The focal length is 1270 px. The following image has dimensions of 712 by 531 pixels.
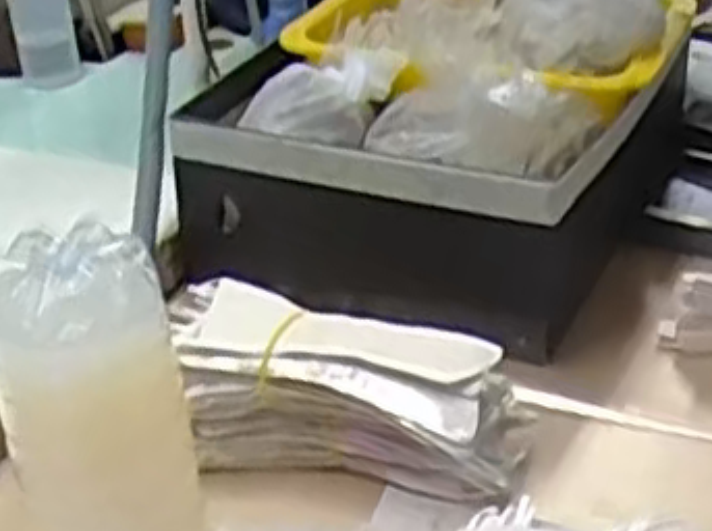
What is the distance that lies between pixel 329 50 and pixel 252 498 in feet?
1.069

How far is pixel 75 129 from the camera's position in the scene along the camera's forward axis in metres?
1.037

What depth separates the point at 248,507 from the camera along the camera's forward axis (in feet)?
2.002

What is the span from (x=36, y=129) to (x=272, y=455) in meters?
0.509

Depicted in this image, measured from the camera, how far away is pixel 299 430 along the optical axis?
62.5 centimetres

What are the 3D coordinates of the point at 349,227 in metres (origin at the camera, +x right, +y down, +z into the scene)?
(-0.003, -0.022, 0.733)

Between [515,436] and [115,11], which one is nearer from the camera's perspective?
[515,436]

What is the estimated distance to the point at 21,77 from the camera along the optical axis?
1052mm

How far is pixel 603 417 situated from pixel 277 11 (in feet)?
1.863

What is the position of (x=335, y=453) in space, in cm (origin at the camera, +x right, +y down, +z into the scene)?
(-1.0, 9.3, 62.7)

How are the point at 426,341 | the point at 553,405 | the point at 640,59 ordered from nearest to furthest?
the point at 426,341 → the point at 553,405 → the point at 640,59

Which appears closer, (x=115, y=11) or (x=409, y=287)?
(x=409, y=287)

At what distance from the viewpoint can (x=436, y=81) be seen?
0.715 meters

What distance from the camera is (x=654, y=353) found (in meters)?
0.724

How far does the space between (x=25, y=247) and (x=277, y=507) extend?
0.223m

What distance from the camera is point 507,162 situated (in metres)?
0.734

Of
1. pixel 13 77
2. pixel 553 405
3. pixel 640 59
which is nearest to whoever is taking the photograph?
pixel 553 405

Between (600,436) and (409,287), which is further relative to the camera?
(409,287)

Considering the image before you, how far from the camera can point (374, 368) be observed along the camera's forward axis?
0.599 metres

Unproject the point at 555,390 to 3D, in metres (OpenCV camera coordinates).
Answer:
(0.110, 0.070, 0.697)

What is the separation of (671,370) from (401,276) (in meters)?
0.162

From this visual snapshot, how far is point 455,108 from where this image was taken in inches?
28.02

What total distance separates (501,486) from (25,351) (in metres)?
0.270
